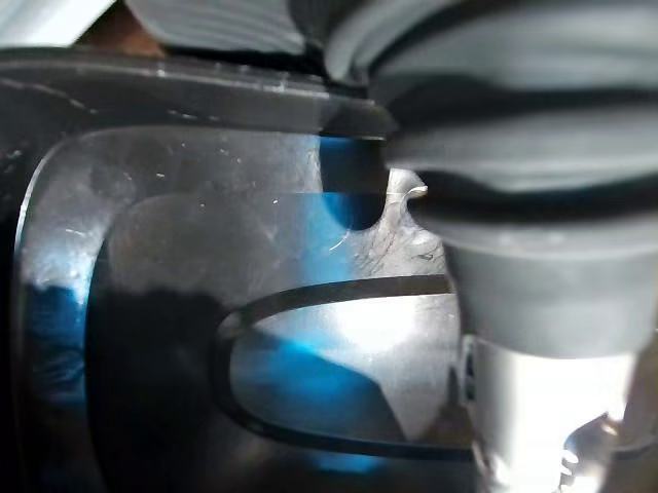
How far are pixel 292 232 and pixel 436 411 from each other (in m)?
0.119

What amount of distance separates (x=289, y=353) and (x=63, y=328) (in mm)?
97

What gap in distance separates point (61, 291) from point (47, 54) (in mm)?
105

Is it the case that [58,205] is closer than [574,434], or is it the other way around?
[574,434]

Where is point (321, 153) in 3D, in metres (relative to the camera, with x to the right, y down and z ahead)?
(-0.006, -0.040, 0.119)

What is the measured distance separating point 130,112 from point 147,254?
5.8 cm

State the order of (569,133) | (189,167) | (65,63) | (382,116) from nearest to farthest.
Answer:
(569,133)
(65,63)
(382,116)
(189,167)

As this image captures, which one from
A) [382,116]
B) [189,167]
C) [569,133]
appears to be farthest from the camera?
[189,167]

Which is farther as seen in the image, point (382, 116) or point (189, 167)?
point (189, 167)

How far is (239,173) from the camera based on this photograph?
119mm

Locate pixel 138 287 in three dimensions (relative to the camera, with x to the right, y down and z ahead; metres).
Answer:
(-0.086, 0.013, 0.134)

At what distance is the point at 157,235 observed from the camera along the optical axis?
0.421 feet

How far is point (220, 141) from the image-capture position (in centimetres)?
11.8

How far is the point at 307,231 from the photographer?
0.128m

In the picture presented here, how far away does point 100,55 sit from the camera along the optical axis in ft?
0.206

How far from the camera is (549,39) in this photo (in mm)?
34

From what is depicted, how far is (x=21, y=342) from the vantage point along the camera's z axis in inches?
4.95

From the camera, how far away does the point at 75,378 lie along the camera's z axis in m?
0.138

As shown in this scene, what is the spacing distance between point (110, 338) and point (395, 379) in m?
0.133

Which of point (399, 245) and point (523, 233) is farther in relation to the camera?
point (399, 245)

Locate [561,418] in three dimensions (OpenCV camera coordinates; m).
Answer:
(0.045, 0.032, 0.062)

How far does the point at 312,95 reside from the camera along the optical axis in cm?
7.4
